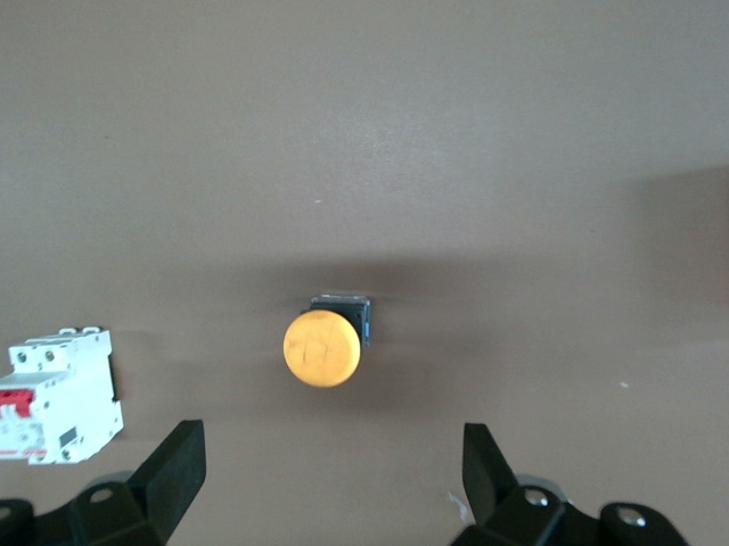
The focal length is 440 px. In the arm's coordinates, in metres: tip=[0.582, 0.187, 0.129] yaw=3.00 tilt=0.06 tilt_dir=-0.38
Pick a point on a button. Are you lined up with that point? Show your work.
Button: at (321, 349)
Going straight down, the gripper lands at: (352, 381)
Gap right in the picture ≈ -0.015 m
Gap up in the picture ≈ 0.017 m
Picture right, in the arm's axes = (cos(yaw), sin(yaw)) = (cos(3.00), sin(3.00)) = (-0.990, 0.141)
Picture up, in the arm's axes = (-sin(yaw), cos(yaw)) = (-0.141, -0.990)
Move = gap right * picture right + gap up * picture up = -0.015 * (-0.990, 0.141) + 0.017 * (-0.141, -0.990) = (0.012, -0.019) m
New position = tip + move = (0.582, 0.187) + (0.012, -0.019) = (0.594, 0.168) m
Distance to move = sqrt(0.012^2 + (-0.019)^2) = 0.022 m
Lined up (within 0.02 m)? 0.022 >= 0.02, so no
